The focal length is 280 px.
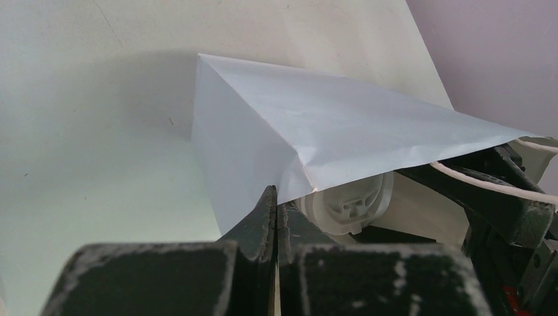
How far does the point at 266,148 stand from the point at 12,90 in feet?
1.002

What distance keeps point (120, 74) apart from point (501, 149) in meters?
0.382

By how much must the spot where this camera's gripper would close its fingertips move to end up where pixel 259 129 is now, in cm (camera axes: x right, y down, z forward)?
(-1.1, -3.5, 1.8)

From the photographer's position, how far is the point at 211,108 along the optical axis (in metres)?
0.273

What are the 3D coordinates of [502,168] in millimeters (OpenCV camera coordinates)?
(119, 5, 150)

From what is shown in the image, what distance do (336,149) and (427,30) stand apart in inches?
30.15

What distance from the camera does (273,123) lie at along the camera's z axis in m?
0.158

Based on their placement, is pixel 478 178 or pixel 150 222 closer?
pixel 478 178

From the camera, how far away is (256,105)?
18.3cm

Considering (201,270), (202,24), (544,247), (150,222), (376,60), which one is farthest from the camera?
(376,60)

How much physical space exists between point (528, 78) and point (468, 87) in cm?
11.5

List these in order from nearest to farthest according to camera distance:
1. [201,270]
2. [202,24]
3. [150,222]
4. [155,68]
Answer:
[201,270], [150,222], [155,68], [202,24]

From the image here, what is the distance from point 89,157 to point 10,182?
67 millimetres

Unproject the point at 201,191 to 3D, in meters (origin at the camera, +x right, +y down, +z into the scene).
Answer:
(-0.099, 0.041, 0.353)

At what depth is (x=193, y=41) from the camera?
0.396 metres

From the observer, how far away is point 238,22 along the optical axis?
0.440 meters

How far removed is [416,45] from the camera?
2.154ft

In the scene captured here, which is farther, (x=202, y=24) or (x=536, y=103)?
(x=536, y=103)

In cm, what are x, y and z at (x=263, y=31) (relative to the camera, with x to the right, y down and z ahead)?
(-2.8, -20.8, 45.9)

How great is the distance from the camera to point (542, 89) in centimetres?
58.7

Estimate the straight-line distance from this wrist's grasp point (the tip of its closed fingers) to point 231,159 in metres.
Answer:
0.080

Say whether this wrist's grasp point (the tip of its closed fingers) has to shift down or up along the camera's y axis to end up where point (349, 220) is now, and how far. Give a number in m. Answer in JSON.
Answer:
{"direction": "down", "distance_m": 0.036}

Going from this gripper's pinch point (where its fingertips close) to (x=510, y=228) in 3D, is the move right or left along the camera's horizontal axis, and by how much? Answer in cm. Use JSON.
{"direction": "right", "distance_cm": 9.8}

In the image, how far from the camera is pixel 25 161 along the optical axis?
28.0 centimetres

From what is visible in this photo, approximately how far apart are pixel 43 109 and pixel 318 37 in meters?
0.421

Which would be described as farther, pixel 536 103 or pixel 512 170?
pixel 536 103

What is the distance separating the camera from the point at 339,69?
518mm
